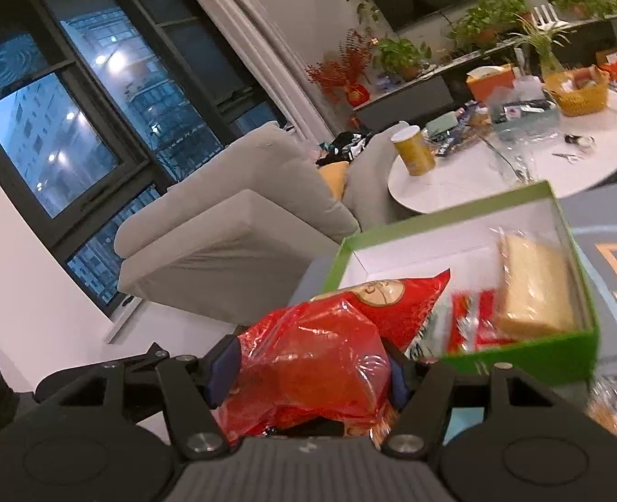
Looking at this photo, what's the depth of pixel (47, 349) in centimeters? Format: JSON
Answer: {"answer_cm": 82.7}
Less than 35 cm between the lens and the pale wrapped cake at (532, 287)? Format: JSON
Answer: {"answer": true}
what is distance between the grey sofa at (233, 227) and the pale wrapped cake at (532, 287)
In centimeters, please. Format: JSON
Answer: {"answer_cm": 44.3}
What distance is the grey sofa at (233, 227) from the camera at in centimeters? Format: JSON
Answer: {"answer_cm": 54.9}
Okay, how far behind pixel (373, 7) does pixel (323, 62) sit in centimeters? Format: JSON
Answer: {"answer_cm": 38.6}
How far does pixel (373, 7) sit from pixel (43, 150) in centimeters? Format: JSON
Answer: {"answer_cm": 213.4}
In this image, is the green box at (532, 356) over 13 cm away from the camera? Format: JSON
Answer: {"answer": true}
What is the depth value of pixel (142, 161) in centimeters? Format: JSON
Answer: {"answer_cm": 139.1}
